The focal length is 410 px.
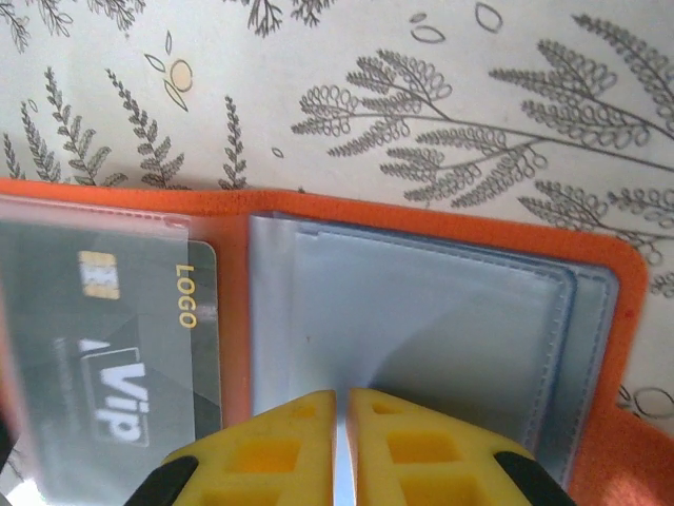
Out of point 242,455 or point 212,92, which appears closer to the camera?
point 242,455

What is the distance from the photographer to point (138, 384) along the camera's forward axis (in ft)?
0.37

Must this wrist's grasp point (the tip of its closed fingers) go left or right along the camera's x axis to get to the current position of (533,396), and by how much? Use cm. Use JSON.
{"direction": "right", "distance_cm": 3.6}

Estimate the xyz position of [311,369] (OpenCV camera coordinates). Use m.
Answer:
(-0.007, 0.028, 0.100)

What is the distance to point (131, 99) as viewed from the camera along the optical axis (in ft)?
0.36

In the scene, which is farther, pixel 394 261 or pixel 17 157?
pixel 17 157

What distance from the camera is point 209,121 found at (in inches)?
3.96

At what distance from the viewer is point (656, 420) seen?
0.07 metres

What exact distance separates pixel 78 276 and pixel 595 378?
0.12 meters

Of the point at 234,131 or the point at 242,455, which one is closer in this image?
the point at 242,455

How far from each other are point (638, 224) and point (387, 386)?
0.189 feet

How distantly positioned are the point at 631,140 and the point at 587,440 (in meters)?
0.05

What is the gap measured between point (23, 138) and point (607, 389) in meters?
0.18

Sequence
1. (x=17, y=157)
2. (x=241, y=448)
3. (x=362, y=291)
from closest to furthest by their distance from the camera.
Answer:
1. (x=241, y=448)
2. (x=362, y=291)
3. (x=17, y=157)

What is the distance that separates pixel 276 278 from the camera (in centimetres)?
9.8

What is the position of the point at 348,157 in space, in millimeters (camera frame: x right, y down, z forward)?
(2, -20, 86)

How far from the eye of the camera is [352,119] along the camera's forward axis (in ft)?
0.27

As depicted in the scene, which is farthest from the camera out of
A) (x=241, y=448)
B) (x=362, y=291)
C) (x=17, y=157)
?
(x=17, y=157)

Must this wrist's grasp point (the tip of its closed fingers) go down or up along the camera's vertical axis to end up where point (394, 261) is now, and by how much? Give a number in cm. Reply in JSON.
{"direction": "up", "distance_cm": 3.4}

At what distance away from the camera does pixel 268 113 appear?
9.2 cm

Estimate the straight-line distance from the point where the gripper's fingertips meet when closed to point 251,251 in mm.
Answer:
43

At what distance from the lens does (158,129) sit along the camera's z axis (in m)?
0.11

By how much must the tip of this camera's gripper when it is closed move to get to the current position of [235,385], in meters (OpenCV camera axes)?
(-0.029, -0.001, 0.015)

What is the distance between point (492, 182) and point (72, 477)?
0.15 m

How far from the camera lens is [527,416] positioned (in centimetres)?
8.0

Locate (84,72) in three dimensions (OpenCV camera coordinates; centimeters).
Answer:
(-7.4, -5.2, 11.7)

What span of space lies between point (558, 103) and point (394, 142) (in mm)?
29
